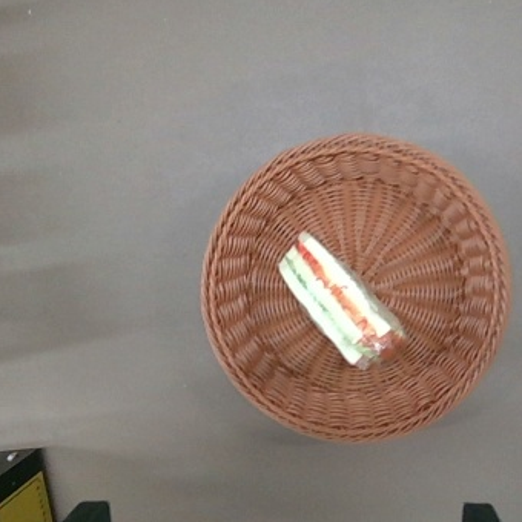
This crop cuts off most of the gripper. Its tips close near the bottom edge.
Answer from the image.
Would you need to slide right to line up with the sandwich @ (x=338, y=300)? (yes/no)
Yes.
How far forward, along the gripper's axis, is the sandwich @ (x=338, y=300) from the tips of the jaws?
~36.7cm.
